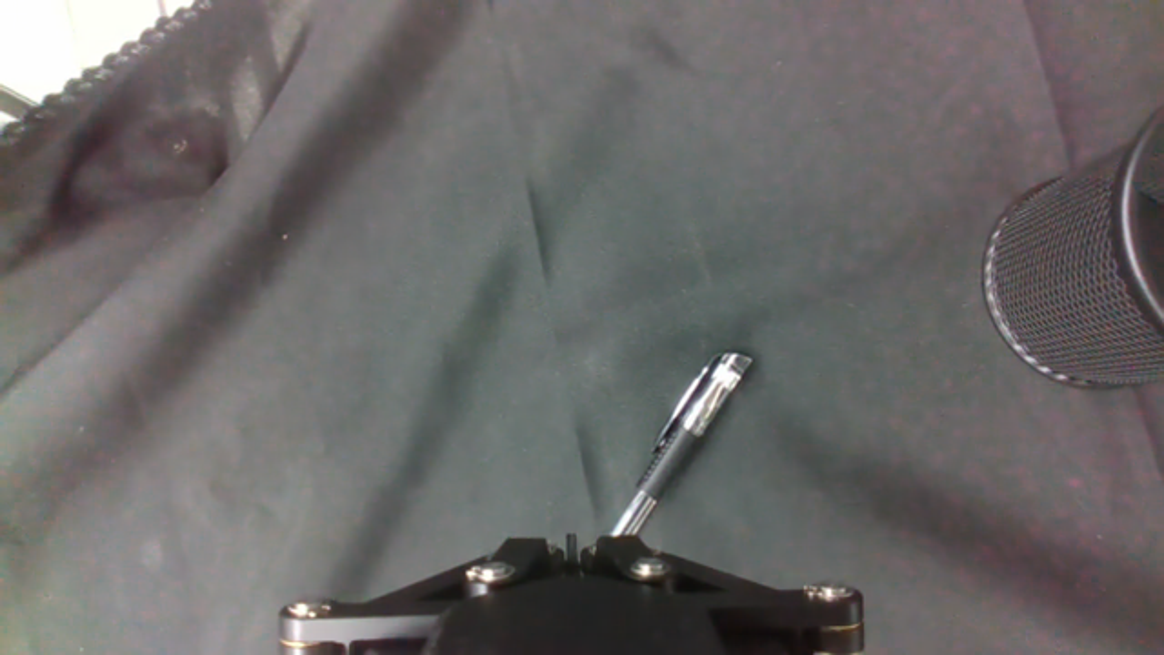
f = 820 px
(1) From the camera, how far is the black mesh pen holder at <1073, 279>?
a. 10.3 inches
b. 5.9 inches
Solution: a
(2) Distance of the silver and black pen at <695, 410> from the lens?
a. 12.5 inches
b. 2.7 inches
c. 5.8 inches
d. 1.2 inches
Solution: a
